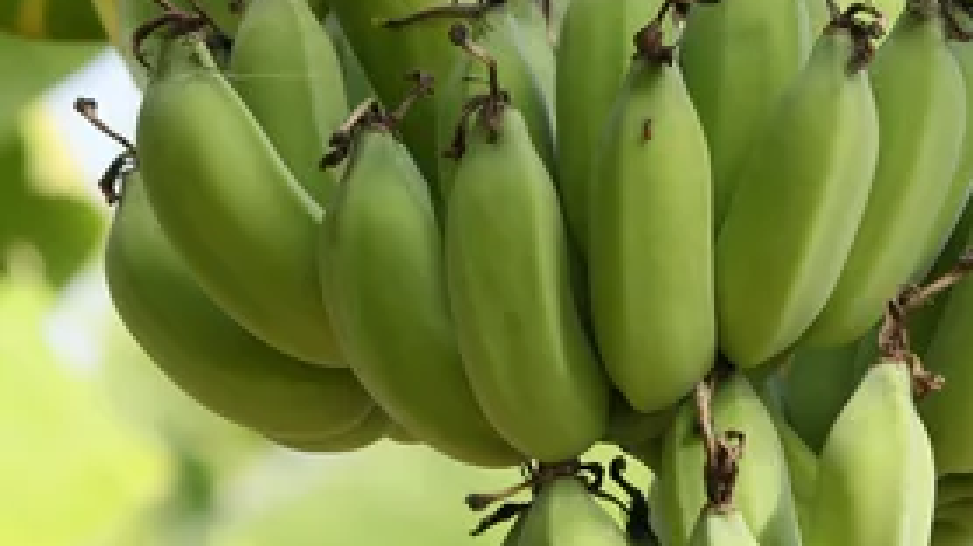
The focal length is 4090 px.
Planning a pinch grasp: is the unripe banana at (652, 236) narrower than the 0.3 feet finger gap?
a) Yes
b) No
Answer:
a
